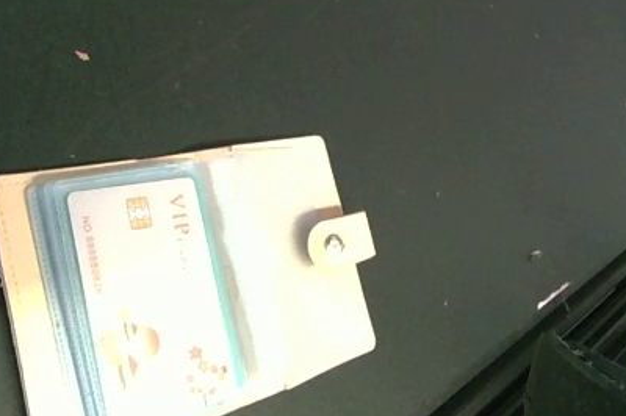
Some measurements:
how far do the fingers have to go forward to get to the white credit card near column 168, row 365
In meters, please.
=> 0.093 m in the pointing direction.
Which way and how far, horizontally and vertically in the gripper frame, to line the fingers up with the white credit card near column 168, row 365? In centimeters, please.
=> The gripper should go 2.9 cm to the left and 8.9 cm down.
